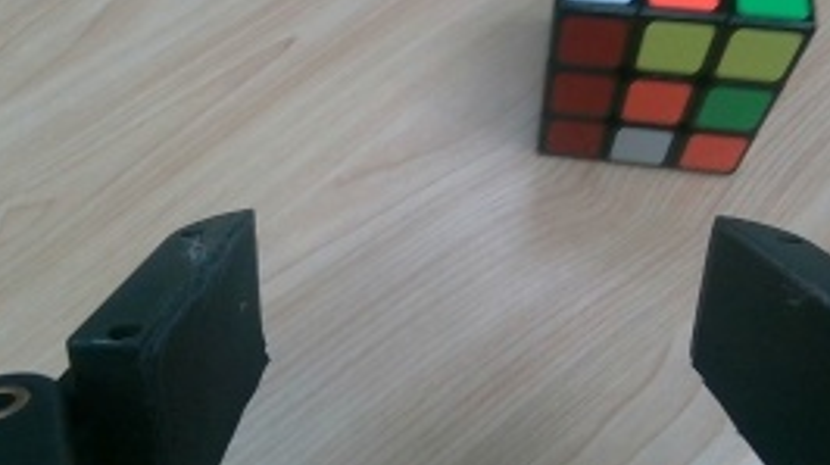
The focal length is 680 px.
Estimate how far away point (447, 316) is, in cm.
17.7
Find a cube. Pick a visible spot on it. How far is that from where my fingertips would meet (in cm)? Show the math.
Where the fingertips would meet: pixel (475, 282), depth ≈ 11.4 cm
Cube: pixel (681, 26), depth ≈ 14.8 cm
Ahead = object depth - fingertip depth = 14.8 - 11.4 = 3.4 cm
Right of the fingertips ≈ 4.8 cm
Down from the fingertips ≈ -5.4 cm
Distance = √(ahead² + right² + down²) = √(3.4² + 4.8² + (-5.4)²) = 8.0 cm
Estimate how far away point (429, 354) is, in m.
0.172
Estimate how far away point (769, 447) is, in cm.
8.5
